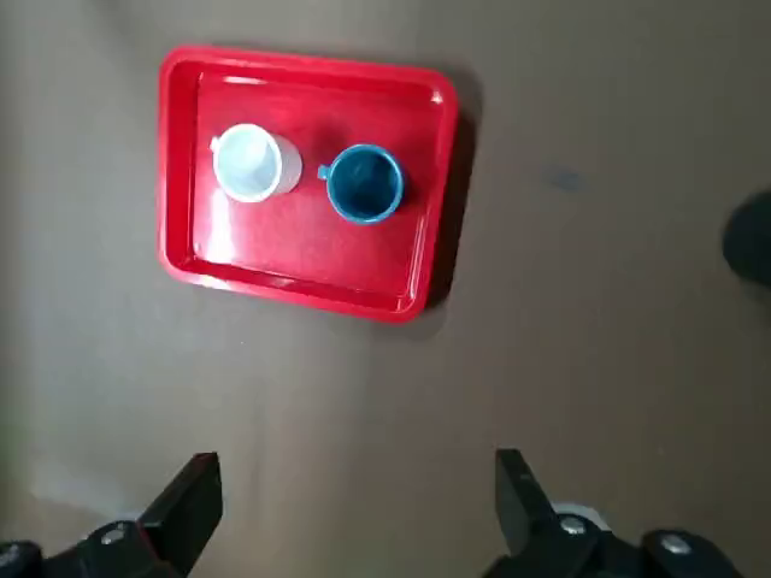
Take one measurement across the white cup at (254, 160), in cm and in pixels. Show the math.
Physical size: about 8.8 cm
Edge pixels: (216, 174), (294, 146)
Size in pixels = sqrt((294 - 216)^2 + (174 - 146)^2) = 83 px
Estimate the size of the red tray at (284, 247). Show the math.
Physical size: about 26.3 cm
Edge pixels: (286, 299), (313, 57)
Size in pixels = sqrt((313 - 286)^2 + (299 - 57)^2) = 244 px
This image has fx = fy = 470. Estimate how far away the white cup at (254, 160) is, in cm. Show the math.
Depth = focal length * physical size / size in pixels = 470 * 8.8 / 83 = 49.8 cm
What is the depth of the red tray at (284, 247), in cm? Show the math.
Depth = focal length * physical size / size in pixels = 470 * 26.3 / 244 = 50.7 cm
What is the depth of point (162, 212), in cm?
55.4
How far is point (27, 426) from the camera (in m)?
0.718
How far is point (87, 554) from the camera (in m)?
0.091
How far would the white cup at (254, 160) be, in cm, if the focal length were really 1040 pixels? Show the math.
Depth = focal length * physical size / size in pixels = 1040 * 8.8 / 83 = 110.3 cm
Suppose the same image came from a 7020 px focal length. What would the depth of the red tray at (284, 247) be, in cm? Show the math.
Depth = focal length * physical size / size in pixels = 7020 * 26.3 / 244 = 756.7 cm
